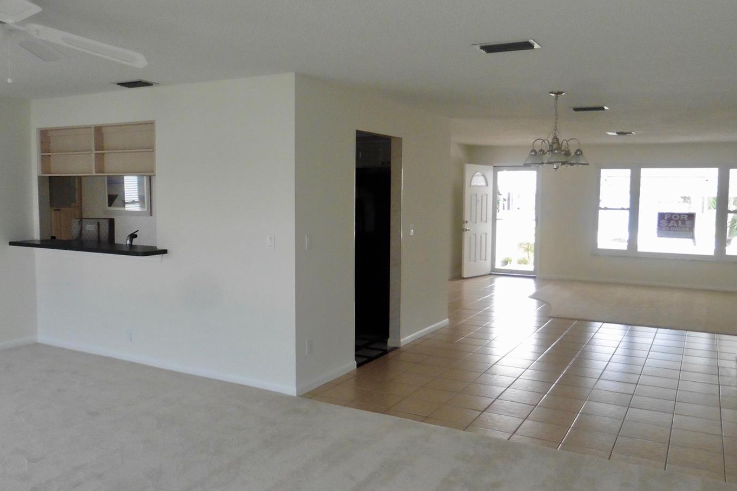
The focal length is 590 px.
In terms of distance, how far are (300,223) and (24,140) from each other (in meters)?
3.15

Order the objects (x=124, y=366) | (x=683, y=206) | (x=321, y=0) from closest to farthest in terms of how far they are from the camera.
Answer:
(x=321, y=0) < (x=124, y=366) < (x=683, y=206)

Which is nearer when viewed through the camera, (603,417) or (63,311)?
(603,417)

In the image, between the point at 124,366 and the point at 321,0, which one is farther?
the point at 124,366

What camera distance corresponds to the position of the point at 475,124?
23.1ft

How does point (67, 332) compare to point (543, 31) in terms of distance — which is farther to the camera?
point (67, 332)

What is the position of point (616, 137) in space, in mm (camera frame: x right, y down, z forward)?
(3552, -1556, 8469)

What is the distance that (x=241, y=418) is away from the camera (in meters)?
3.85

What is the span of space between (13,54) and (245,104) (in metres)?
1.46

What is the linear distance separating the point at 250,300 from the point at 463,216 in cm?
652

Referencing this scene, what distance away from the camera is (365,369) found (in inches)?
197

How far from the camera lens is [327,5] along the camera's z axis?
2585mm

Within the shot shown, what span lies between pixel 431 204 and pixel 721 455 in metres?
3.50

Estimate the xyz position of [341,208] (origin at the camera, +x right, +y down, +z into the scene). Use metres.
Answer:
(-0.21, -0.29, 4.72)

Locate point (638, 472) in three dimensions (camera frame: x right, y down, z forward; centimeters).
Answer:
(144, 120, 316)

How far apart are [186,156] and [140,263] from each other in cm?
103

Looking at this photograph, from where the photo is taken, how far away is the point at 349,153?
15.6 ft

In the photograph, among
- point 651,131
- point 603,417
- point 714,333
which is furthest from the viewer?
point 651,131

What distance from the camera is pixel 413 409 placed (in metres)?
4.07

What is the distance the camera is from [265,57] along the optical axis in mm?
3635

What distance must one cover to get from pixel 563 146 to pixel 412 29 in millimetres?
7074

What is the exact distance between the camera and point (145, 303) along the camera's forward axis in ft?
16.5

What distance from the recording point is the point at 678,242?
9616mm
